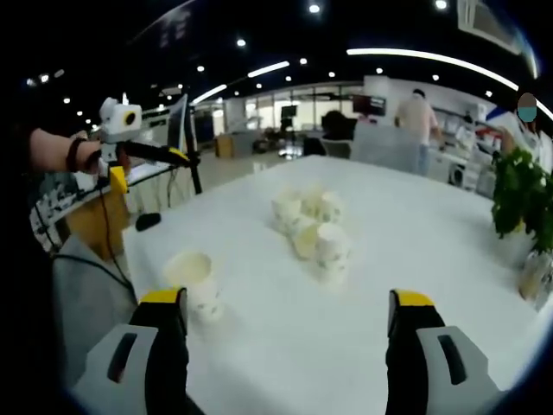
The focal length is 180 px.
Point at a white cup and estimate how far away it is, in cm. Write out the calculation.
Position in the image: (331, 207)
Opposite edges: (319, 206), (344, 209)
Apparent size = √((344 − 319)² + (209 − 206)²) = 25 px
True size ≈ 5.4 cm
Depth = focal length × true size ÷ apparent size = 180 × 5.4 ÷ 25 = 38.9 cm
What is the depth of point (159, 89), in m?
3.457
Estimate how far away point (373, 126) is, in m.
0.981
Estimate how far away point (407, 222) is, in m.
0.430
